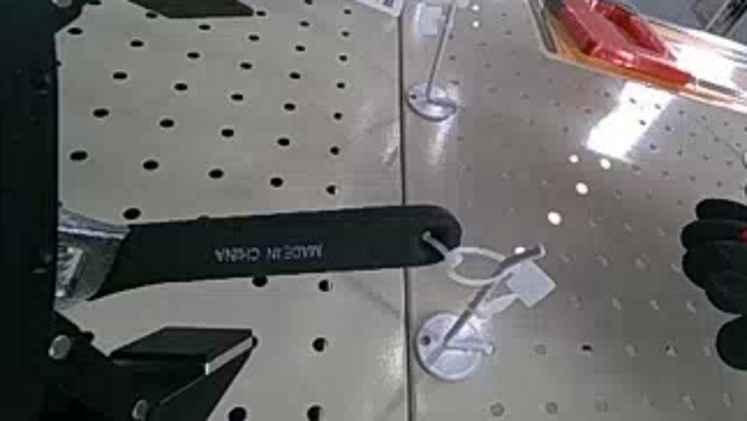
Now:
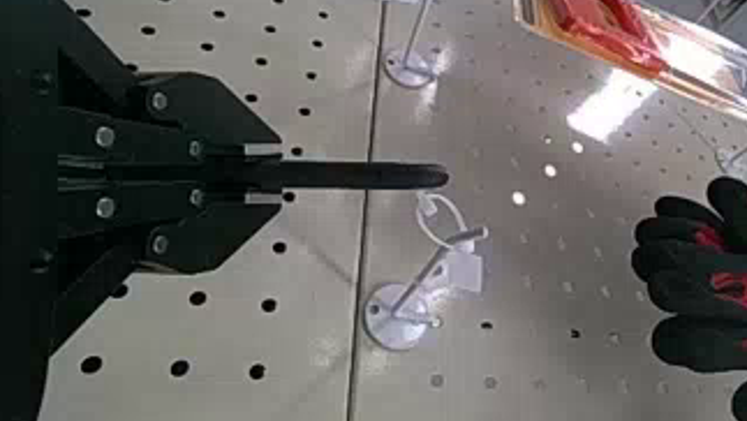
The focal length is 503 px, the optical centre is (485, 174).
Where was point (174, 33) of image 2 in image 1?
[205, 87]
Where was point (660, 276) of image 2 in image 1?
[716, 278]
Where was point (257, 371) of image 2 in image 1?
[315, 412]
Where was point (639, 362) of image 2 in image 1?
[700, 374]
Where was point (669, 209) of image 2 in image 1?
[711, 212]
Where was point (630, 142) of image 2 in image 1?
[656, 154]
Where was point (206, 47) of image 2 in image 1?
[237, 97]
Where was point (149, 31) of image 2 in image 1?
[181, 87]
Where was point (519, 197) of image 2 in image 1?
[555, 217]
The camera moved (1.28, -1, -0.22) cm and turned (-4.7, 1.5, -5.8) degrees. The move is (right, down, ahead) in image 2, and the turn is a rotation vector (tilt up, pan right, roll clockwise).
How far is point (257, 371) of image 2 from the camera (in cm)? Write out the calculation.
Same point in image 1: (315, 412)
Lens distortion: small
Corrected for the turn = (315, 412) rotated by (4.7, -1.5, 5.8) degrees = (285, 347)
Disparity in x = 285 - 257 = 28 px
Pixels from centre = 285 - 485 = -200 px
Depth = (focal length × move right - pixels from centre × move ahead) / disparity = (503 × 1.28 - (-200) × (-0.22)) / 28 = (643.84 - 44) / 28 = 599.84 / 28 = 21.4 cm
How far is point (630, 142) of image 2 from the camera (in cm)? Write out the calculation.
Same point in image 1: (656, 154)
Lens distortion: small
Corrected for the turn = (656, 154) rotated by (4.7, -1.5, 5.8) degrees = (646, 130)
Disparity in x = 646 - 630 = 16 px
Pixels from centre = 646 - 485 = 161 px
Depth = (focal length × move right - pixels from centre × move ahead) / disparity = (503 × 1.28 - 161 × (-0.22)) / 16 = (643.84 - (-35.42)) / 16 = 679.26 / 16 = 42.5 cm
